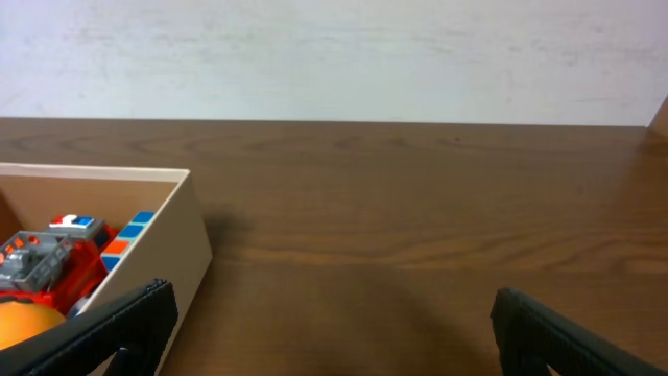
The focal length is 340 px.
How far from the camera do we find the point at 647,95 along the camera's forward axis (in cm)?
56.1

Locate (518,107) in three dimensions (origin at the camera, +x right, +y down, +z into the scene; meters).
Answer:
(0.322, -0.137, 0.579)

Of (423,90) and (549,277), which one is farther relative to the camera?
(423,90)

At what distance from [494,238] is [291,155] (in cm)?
29.3

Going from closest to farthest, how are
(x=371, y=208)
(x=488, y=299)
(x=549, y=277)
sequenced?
(x=488, y=299) < (x=549, y=277) < (x=371, y=208)

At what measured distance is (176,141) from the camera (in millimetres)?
541

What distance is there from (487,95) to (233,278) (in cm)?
49.9

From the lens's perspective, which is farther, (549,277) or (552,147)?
(552,147)

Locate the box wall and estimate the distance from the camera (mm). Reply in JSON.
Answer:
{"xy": [157, 245], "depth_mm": 228}

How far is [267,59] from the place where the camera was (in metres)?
0.547

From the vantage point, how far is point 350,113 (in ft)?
1.952

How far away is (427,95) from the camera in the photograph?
57.2cm

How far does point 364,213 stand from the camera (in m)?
0.392

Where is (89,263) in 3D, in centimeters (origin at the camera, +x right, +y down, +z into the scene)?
(-18.8, 6.0, 26.1)

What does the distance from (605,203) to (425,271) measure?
0.272 m

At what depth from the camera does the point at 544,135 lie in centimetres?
56.8

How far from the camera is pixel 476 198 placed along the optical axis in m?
0.417

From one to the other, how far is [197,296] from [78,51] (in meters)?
0.506
